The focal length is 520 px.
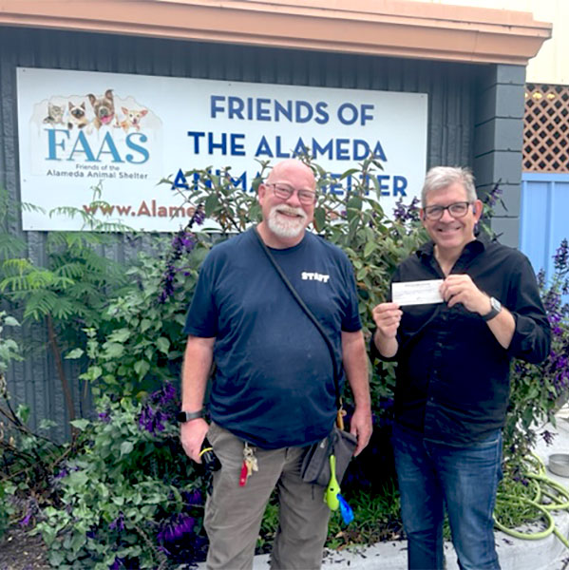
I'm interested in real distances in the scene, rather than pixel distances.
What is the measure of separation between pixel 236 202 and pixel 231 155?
1.49m

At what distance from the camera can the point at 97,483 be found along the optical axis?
8.38 feet

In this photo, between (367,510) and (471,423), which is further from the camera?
(367,510)

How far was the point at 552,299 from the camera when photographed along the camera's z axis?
310 cm

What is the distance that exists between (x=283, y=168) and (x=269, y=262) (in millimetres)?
376

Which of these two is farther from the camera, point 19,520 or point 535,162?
point 535,162

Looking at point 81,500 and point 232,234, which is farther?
point 232,234

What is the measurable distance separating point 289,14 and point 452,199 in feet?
8.87

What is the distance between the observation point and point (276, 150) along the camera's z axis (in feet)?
14.4

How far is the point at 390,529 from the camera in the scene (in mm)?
3004

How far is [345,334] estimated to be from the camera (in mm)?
2205

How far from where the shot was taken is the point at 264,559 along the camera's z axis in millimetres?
2719

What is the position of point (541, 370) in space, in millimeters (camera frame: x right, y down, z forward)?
(1471, 486, 2975)

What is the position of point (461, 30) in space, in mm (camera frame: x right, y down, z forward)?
(1444, -2076, 4254)

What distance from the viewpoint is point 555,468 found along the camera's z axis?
157 inches

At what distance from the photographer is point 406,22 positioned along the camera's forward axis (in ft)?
13.6

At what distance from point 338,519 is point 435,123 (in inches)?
136

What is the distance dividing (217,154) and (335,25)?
1.37 metres

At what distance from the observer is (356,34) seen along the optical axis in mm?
4129

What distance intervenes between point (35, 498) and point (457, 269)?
259 centimetres

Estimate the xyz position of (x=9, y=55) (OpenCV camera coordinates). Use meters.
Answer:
(-2.06, -1.72, 3.90)

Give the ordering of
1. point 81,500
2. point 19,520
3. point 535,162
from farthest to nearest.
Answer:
point 535,162 > point 19,520 > point 81,500

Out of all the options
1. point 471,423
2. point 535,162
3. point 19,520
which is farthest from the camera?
point 535,162
